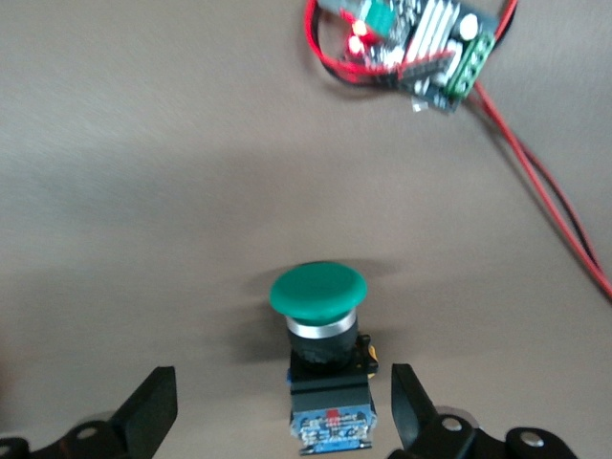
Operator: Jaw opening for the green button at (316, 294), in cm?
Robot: 3.8 cm.
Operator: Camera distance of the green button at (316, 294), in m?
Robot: 0.144 m.
